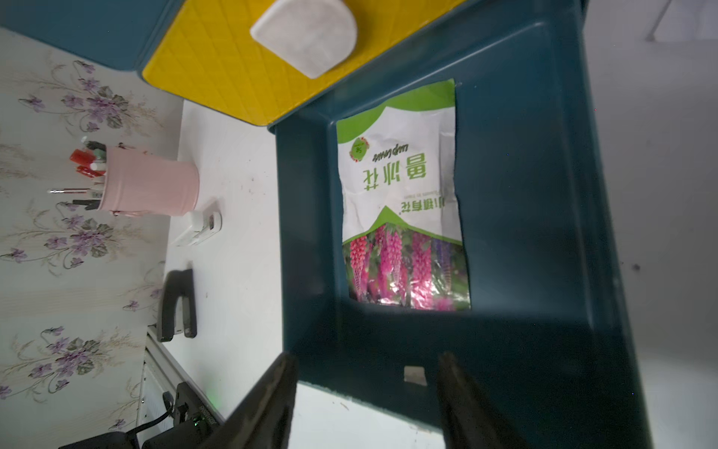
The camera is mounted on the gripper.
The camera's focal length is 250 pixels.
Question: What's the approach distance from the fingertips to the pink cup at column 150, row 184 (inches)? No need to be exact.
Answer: 12 in.

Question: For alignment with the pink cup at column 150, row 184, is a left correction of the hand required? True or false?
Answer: true

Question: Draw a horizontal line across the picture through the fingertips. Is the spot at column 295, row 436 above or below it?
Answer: Below.

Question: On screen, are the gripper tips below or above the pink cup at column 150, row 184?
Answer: Below.

